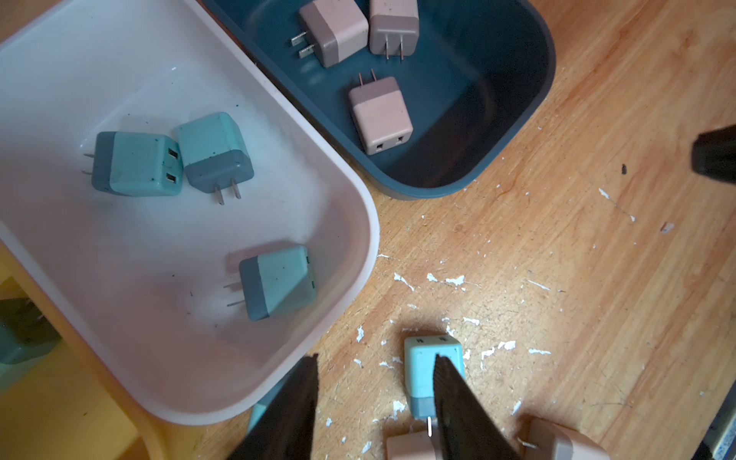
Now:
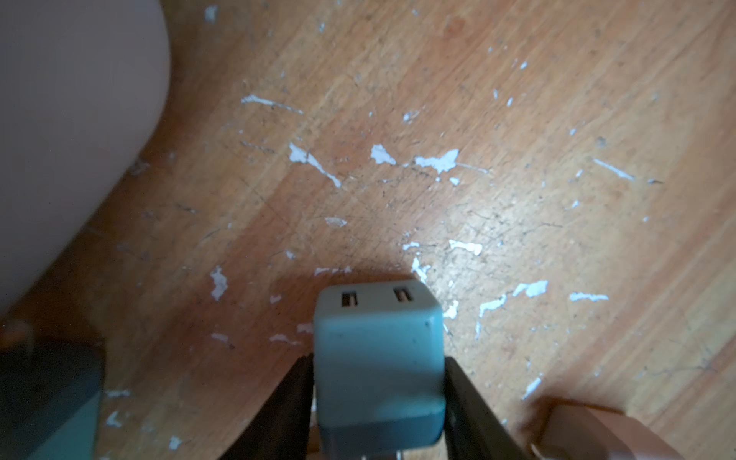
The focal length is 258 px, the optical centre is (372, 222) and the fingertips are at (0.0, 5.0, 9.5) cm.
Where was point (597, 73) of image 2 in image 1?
[522, 243]
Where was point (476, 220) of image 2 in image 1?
[475, 307]
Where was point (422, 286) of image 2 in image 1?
[452, 338]
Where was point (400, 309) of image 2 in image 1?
[442, 344]
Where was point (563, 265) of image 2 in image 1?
[522, 332]
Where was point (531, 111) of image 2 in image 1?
[494, 259]
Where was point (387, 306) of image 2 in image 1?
[436, 343]
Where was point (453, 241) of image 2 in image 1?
[465, 317]
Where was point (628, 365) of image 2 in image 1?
[572, 397]
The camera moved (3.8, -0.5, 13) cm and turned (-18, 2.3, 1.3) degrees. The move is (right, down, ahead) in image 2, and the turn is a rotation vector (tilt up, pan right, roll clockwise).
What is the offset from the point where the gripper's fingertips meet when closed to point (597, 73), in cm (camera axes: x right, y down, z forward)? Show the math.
Match in image 1: (522, 243)
Lens distortion: small
Corrected for the turn = (522, 243) rotated by (18, -2.3, -1.3) degrees = (512, 158)
Parallax in x = 512 - 597 = -85 px
Pixels from centre = 512 - 372 = 140 px
Depth = (focal length · move right - pixels from centre · move ahead) / parallax = (258 · 3.8 - 140 · 13) / (-85) = (980.4 - 1820) / (-85) = -839.6 / (-85) = 9.9 cm
Right of the camera ≈ 8.6 cm
Down from the camera ≈ -5.3 cm
From the fingertips = (right, down, depth) - fingertips = (8.6, -5.3, 9.9) - (0.0, 5.0, 9.5) = (8.6, -10.3, 0.4) cm
Would closing now pinch that exact spot? no
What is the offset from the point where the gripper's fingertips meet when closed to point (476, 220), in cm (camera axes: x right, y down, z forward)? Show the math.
Match in image 1: (475, 307)
Lens distortion: small, but non-square pixels can throw off triangulation
Depth by eye ≈ 10.1 cm
Right of the camera = (x - centre x) · depth / focal length = (476 - 372) · 10.1 / 258 = 4.1 cm
Down from the camera = (y - centre y) · depth / focal length = (220 - 222) · 10.1 / 258 = -0.1 cm
From the fingertips = (right, down, depth) - fingertips = (4.1, -0.1, 10.1) - (0.0, 5.0, 9.5) = (4.1, -5.1, 0.6) cm
Would closing now pinch that exact spot? no
